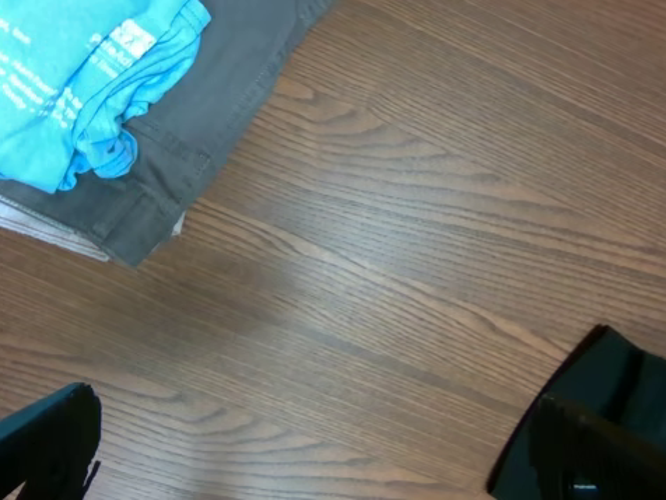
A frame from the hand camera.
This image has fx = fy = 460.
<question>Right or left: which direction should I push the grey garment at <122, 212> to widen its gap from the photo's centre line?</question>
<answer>left</answer>
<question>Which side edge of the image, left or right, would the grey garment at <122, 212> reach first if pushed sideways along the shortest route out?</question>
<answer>left</answer>
